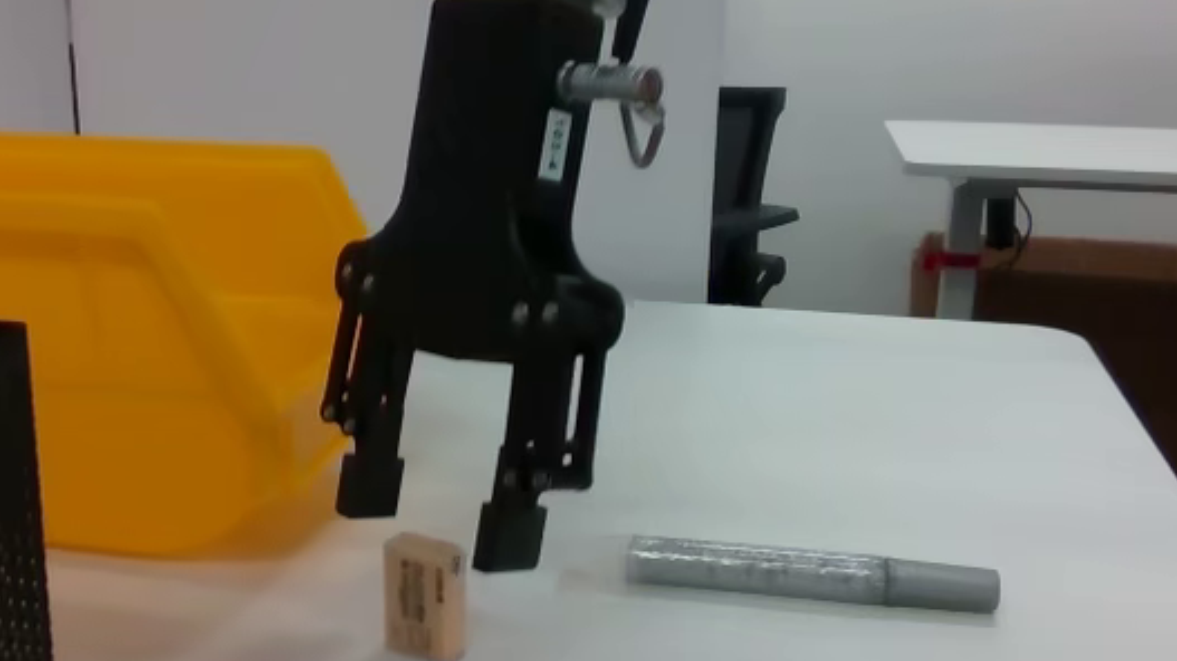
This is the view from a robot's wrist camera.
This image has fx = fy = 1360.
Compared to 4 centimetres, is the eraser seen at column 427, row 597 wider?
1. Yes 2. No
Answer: 2
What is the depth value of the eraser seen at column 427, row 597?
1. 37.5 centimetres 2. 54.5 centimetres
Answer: 1
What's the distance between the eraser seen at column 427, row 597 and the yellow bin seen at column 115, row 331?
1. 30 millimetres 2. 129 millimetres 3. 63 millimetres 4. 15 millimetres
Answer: 2
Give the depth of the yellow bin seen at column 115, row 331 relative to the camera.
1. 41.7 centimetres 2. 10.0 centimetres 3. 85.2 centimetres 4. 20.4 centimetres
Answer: 1
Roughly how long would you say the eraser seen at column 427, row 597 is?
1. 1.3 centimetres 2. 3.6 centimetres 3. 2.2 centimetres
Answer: 2
